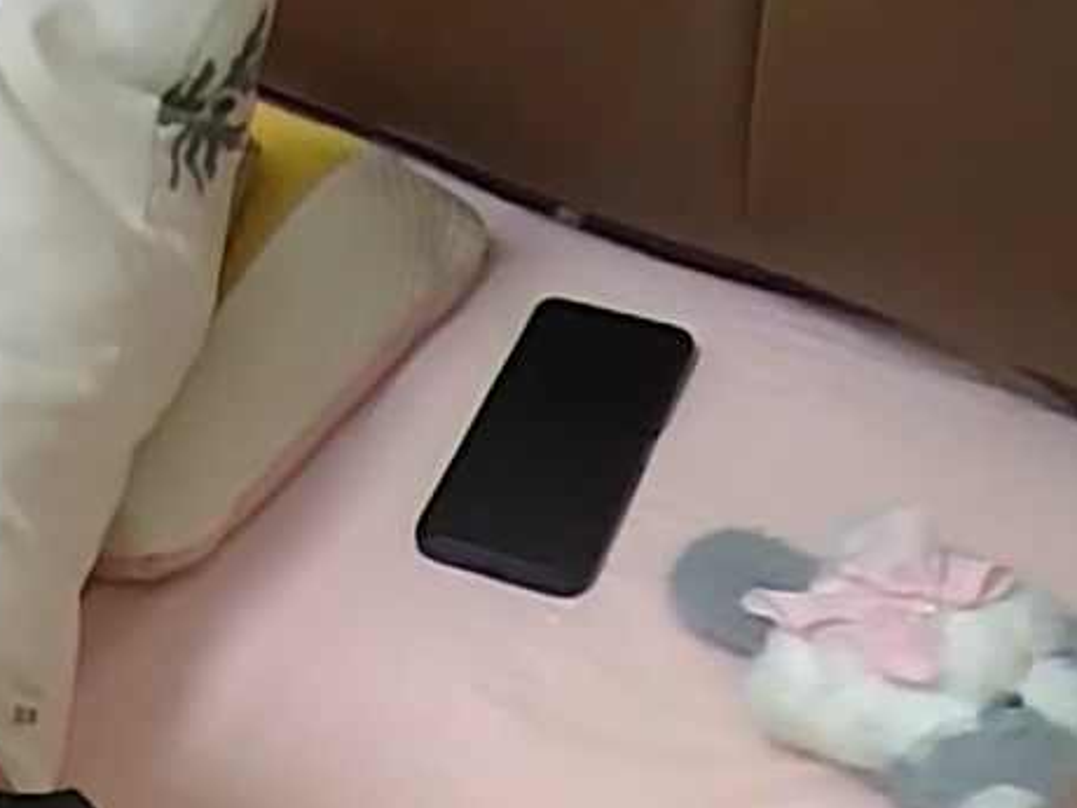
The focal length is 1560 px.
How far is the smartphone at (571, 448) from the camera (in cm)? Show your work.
Edge pixels: (615, 311), (494, 580)
Actual span across the view ≈ 13.4 cm
Span in the image = √((615 - 494)² + (580 - 311)²) = 295 px
Distance = focal length · actual span / span in the image = 1560 · 13.4 / 295 = 70.9 cm
